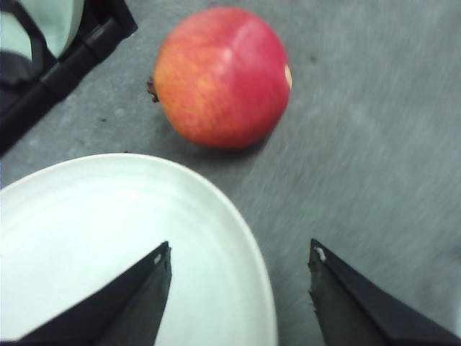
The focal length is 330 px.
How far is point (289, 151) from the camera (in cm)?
21.4
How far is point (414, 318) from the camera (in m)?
0.077
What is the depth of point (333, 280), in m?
0.097
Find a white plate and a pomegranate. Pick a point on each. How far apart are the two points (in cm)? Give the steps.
White plate: at (81, 219), depth ≈ 20.7 cm
Pomegranate: at (220, 83), depth ≈ 16.8 cm
Gap in the image plane ≈ 11.7 cm
Depth gap = 20.7 − 16.8 = 3.9 cm
Straight-line distance = √(gap in the image plane² + depth gap²) = √(11.7² + 3.9²) = 12.3 cm
